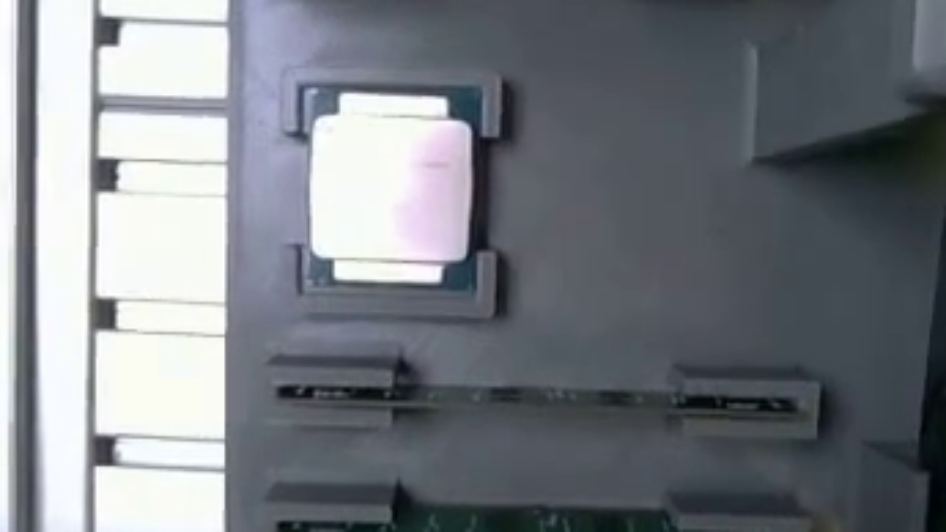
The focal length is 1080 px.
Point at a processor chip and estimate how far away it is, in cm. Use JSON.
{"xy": [390, 176], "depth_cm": 28.3}
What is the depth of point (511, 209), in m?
0.298
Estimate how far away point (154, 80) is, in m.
0.304
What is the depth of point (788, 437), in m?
0.281
